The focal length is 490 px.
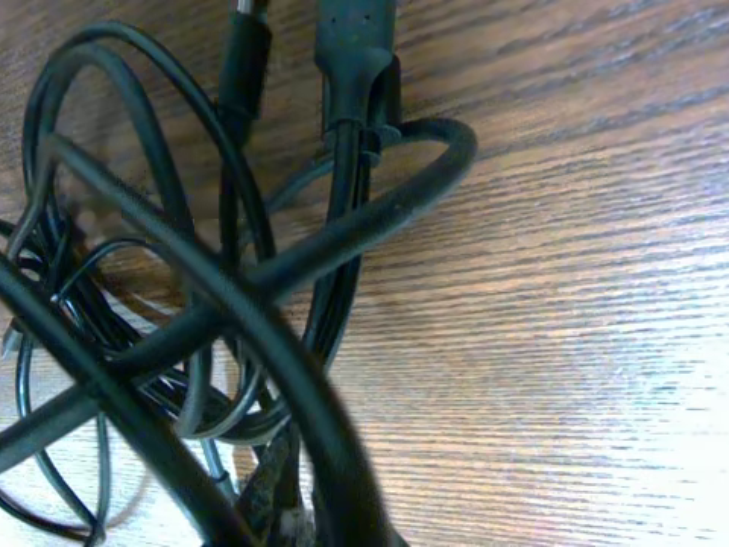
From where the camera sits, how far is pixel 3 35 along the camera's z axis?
0.140 metres

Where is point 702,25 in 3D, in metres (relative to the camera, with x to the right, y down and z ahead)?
(0.058, -0.043, 0.091)

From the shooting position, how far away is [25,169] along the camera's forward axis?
14.5 centimetres

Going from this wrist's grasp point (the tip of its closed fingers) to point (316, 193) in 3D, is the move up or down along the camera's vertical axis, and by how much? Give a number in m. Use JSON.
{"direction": "up", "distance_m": 0.054}

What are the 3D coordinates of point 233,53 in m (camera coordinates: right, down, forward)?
(-0.029, -0.049, 0.107)

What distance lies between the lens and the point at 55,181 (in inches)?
5.84

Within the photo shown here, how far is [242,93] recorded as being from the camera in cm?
10.7

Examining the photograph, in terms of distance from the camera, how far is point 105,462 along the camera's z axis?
18.1 cm

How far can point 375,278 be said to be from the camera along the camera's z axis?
12.4cm

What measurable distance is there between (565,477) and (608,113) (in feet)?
0.274

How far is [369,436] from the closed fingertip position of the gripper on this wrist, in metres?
0.047

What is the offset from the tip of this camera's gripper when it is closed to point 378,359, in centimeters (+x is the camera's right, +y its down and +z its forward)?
(1.4, -1.2, 3.6)

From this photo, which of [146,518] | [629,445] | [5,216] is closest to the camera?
[629,445]

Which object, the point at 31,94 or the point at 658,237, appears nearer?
the point at 658,237

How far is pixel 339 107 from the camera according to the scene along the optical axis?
0.300 feet

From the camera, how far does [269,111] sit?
12.0 cm

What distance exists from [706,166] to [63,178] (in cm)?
16.7

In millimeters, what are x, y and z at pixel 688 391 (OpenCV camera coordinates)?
(67, 24, 110)

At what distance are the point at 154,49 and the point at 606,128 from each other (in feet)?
0.334

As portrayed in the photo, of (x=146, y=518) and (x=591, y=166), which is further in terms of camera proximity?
(x=146, y=518)

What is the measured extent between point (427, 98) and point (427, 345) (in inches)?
2.30

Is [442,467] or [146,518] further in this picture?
[146,518]

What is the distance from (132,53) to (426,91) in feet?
0.267

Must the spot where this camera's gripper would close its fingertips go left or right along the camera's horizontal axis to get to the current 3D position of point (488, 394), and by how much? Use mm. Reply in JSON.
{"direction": "right", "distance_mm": 40}

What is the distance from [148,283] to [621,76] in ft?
0.436

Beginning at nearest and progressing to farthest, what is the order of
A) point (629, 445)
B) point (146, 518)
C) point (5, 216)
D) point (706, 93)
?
1. point (706, 93)
2. point (629, 445)
3. point (5, 216)
4. point (146, 518)

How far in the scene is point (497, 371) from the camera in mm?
121
